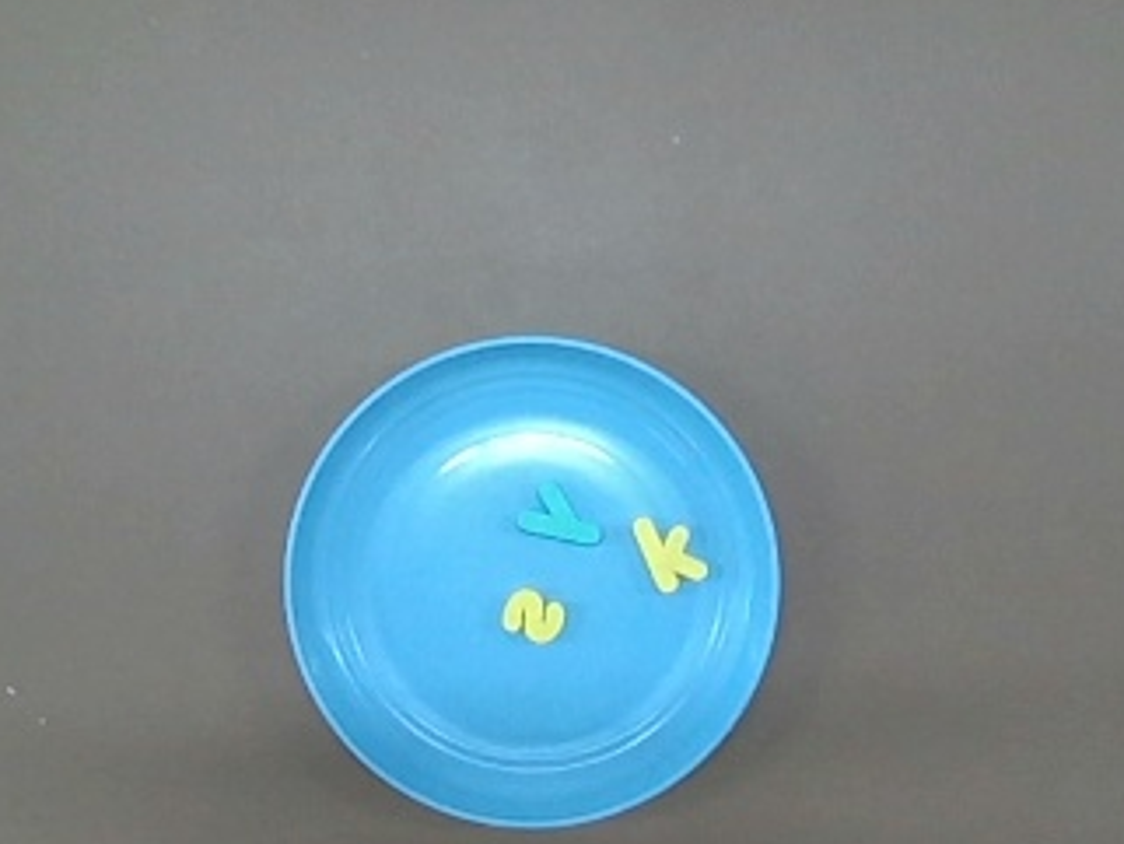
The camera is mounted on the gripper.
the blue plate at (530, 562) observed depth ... 56 centimeters.
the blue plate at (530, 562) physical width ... 20 centimeters.
